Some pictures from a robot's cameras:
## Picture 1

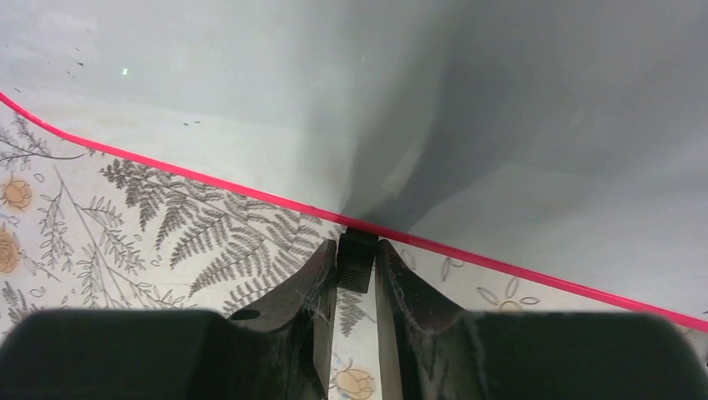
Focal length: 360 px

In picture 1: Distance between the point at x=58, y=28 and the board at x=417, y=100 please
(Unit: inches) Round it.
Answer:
~7 in
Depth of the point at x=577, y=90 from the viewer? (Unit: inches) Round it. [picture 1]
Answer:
~5 in
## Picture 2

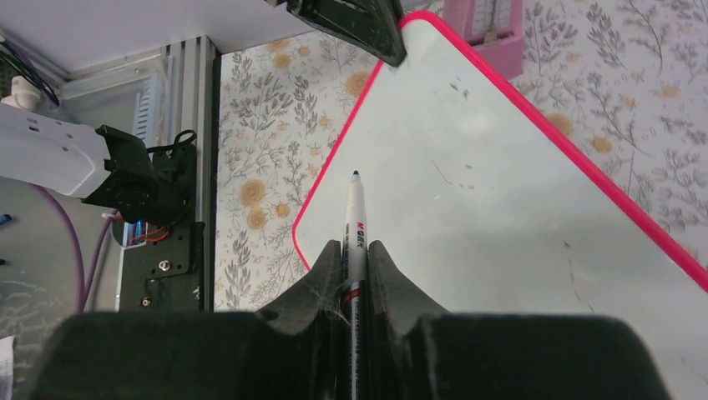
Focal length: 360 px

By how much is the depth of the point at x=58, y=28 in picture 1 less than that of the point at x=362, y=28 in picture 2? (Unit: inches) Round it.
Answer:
3 in
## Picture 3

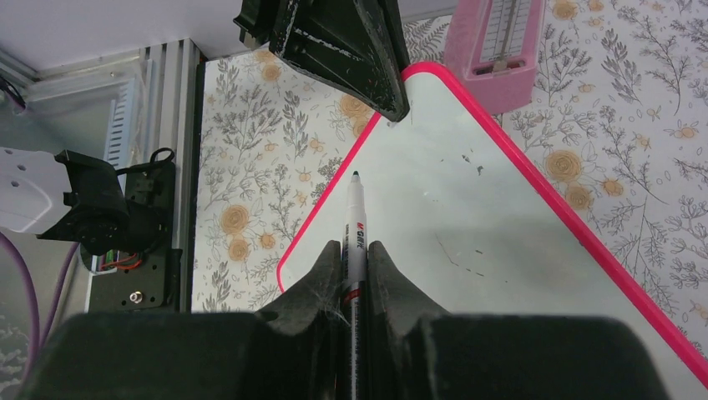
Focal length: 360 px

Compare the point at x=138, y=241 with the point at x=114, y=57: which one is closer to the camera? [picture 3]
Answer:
The point at x=138, y=241
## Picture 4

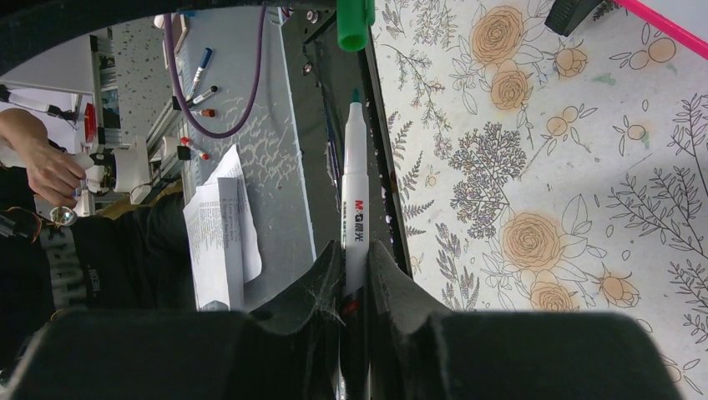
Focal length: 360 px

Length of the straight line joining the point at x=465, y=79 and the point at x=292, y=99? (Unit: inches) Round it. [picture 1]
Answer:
~3 in
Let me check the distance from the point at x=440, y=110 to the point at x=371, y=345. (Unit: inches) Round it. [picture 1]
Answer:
~4 in
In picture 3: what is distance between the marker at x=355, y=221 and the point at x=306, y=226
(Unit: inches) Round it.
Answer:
~7 in
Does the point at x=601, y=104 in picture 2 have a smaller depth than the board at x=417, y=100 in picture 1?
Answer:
No
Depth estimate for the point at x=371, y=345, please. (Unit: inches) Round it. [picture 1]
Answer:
~7 in
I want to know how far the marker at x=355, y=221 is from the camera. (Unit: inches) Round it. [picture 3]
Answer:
~6 in
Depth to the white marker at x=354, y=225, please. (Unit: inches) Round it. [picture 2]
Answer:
~6 in
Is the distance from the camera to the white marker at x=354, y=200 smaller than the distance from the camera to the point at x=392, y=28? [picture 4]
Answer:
Yes
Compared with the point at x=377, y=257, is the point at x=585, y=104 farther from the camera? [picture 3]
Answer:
Yes
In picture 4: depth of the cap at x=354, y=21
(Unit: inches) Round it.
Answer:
~5 in
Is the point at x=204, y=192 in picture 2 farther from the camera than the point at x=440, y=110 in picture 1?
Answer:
Yes
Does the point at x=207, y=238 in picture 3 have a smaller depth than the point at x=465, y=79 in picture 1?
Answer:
No
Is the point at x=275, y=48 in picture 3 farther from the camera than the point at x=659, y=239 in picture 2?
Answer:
Yes
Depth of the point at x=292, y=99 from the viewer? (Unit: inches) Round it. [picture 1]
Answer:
~6 in
